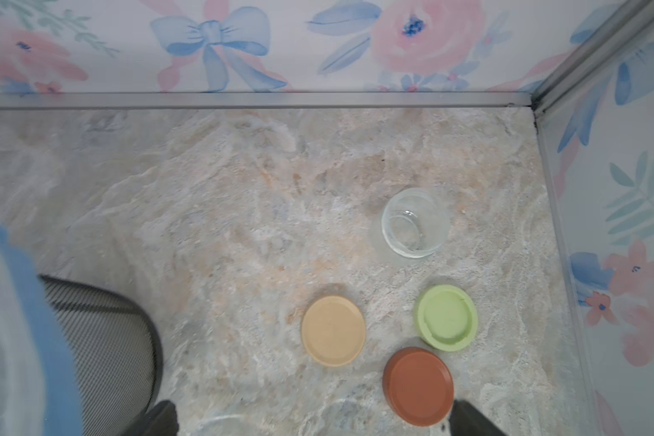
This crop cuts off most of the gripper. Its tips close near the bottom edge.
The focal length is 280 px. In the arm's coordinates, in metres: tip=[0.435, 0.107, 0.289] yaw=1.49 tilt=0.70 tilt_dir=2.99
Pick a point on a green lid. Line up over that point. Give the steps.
Green lid: at (446, 319)
Going straight down, the gripper lands at: (307, 352)
Offset right in the image ≈ 0.185 m
Offset up in the image ≈ 0.038 m
Image right, in the arm's axes = (cos(yaw), sin(yaw)) = (cos(1.49), sin(1.49)) = (0.081, 0.997)
Image up, in the arm's axes = (-sin(yaw), cos(yaw)) = (-0.997, 0.081)
Move = offset right * image right + offset up * image up = 0.185 * (0.081, 0.997) + 0.038 * (-0.997, 0.081) = (-0.023, 0.188) m
Goal = tip + move = (0.435, 0.107) + (-0.023, 0.188) = (0.412, 0.295) m
Distance to move = sqrt((-0.023)^2 + 0.188^2) = 0.189 m
Lined up before moving (within 0.02 m)? 0.189 >= 0.02, so no
